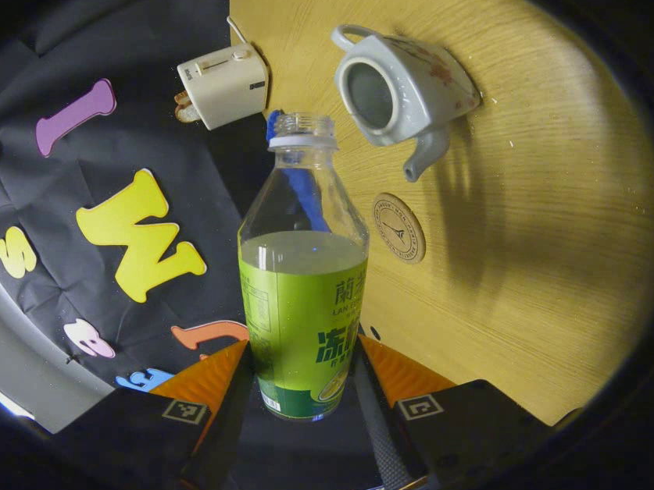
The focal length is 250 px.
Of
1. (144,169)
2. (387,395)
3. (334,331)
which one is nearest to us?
(387,395)

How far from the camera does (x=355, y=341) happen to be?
127mm

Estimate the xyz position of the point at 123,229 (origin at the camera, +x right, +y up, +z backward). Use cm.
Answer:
(-53.7, 4.3, -50.3)

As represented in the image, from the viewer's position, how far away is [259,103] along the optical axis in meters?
0.413

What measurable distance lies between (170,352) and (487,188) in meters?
0.919

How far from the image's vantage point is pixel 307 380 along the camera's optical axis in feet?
0.346

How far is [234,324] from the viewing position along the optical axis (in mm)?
665

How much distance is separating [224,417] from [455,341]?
32.1cm

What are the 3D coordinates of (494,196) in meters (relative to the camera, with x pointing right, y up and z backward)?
(0.123, 0.038, -0.149)

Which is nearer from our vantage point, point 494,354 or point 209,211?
point 494,354

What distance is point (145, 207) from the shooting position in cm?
50.8

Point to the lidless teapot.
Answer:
(397,93)

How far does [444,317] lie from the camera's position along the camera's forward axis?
0.966 ft

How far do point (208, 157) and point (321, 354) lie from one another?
0.591m

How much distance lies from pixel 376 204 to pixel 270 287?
0.259 meters

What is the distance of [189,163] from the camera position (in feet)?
1.690

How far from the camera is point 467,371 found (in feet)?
0.906

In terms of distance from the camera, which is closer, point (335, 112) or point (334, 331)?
point (334, 331)
